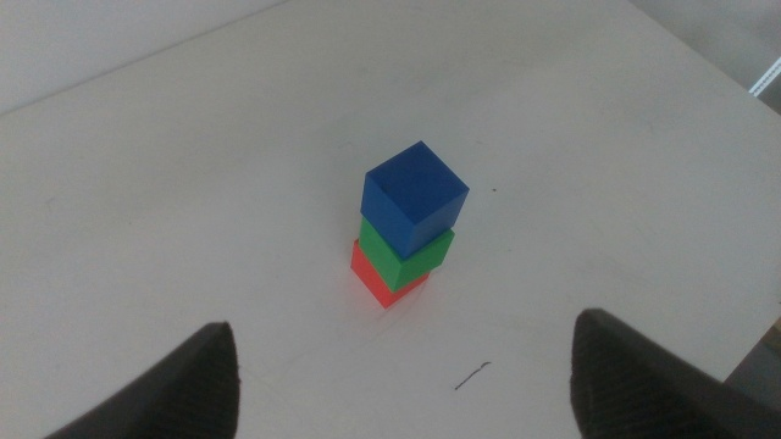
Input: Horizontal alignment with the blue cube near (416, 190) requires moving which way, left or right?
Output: Right for the blue cube near (416, 190).
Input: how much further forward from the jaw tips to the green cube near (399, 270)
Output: Still 27.3 cm.
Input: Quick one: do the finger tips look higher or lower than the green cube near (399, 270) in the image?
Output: In the image, the finger tips appear lower than the green cube near (399, 270).
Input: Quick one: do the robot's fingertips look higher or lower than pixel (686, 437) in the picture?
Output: In the picture, the robot's fingertips appear higher than pixel (686, 437).
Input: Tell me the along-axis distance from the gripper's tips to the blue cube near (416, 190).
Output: 26.1 cm along the approach axis.
